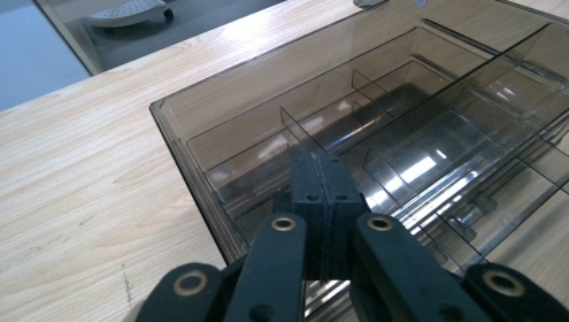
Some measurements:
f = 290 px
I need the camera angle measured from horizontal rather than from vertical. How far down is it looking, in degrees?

about 53 degrees

